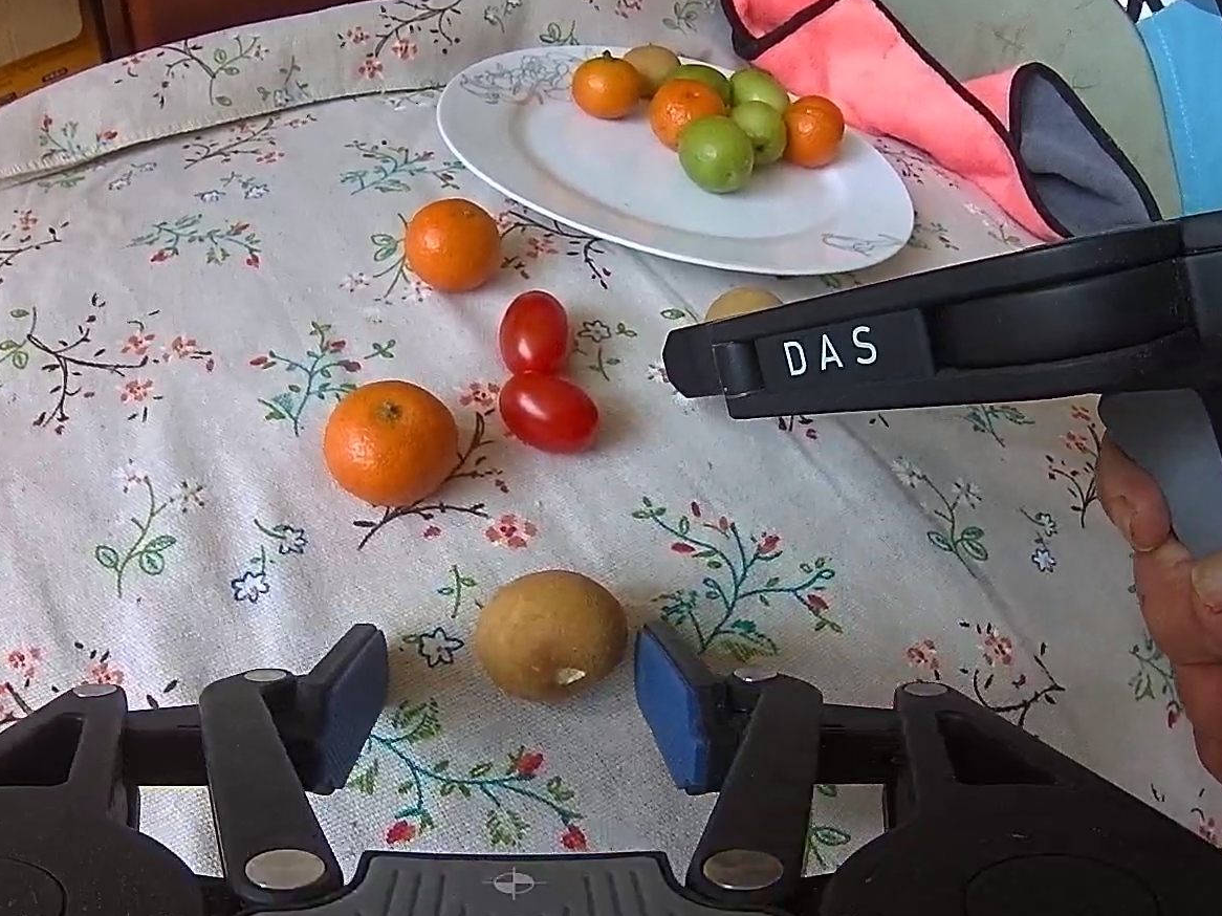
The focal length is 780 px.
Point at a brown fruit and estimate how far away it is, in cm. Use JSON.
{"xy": [550, 636], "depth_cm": 15.0}
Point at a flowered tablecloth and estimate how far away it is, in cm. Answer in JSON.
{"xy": [24, 317], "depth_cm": 22.6}
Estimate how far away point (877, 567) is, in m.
0.19
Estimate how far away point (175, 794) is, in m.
0.14
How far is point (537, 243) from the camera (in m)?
0.26
